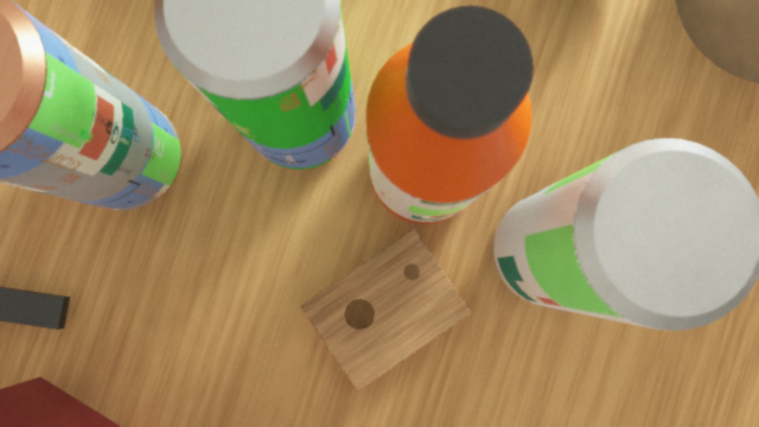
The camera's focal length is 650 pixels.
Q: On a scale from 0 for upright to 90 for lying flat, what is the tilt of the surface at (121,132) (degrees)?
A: 0
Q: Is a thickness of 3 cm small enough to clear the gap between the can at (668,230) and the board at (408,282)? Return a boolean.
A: False
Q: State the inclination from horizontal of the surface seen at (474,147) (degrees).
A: 68
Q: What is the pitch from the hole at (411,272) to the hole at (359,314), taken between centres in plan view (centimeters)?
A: 3
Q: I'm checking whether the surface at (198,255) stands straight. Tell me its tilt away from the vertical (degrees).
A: 90
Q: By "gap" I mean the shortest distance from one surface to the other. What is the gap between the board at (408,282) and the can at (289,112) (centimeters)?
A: 5
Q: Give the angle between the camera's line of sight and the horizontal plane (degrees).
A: 85
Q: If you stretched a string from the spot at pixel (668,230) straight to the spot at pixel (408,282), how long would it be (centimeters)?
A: 14
